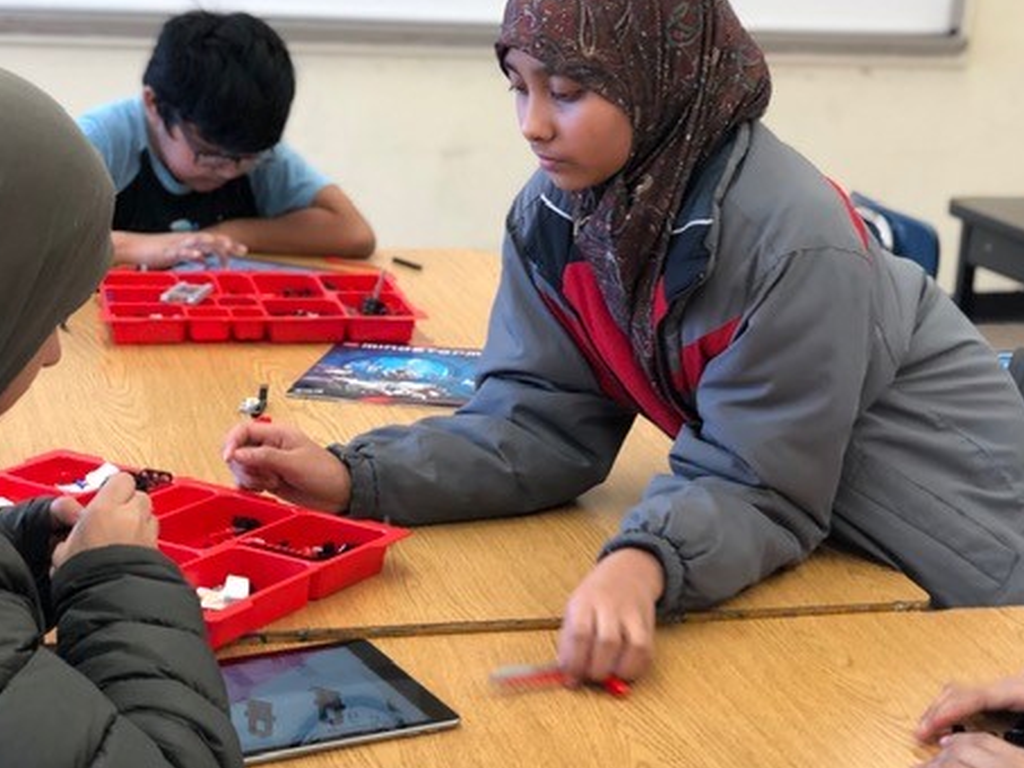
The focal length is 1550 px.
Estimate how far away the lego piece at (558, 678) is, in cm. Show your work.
Edge pixels: (493, 674), (629, 684)
True size ≈ 11.4 cm
Size in the image = sqrt((629 - 493)^2 + (684 - 674)^2) = 136 px
Distance = focal length * true size / size in the image = 1550 * 11.4 / 136 = 129.9 cm
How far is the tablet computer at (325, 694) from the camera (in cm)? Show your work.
Edge pixels: (241, 752), (456, 712)
True size ≈ 17.4 cm
Size in the image = sqrt((456 - 241)^2 + (752 - 712)^2) = 219 px
Distance = focal length * true size / size in the image = 1550 * 17.4 / 219 = 123.2 cm
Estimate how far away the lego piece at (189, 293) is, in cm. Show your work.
Edge pixels: (162, 292), (209, 295)
True size ≈ 7.1 cm
Size in the image = sqrt((209 - 162)^2 + (295 - 292)^2) = 47 px
Distance = focal length * true size / size in the image = 1550 * 7.1 / 47 = 234.1 cm
